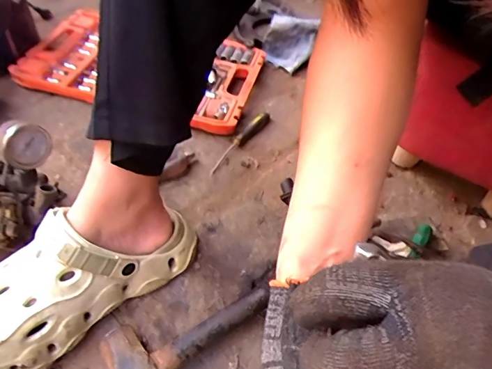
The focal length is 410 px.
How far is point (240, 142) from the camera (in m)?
0.63
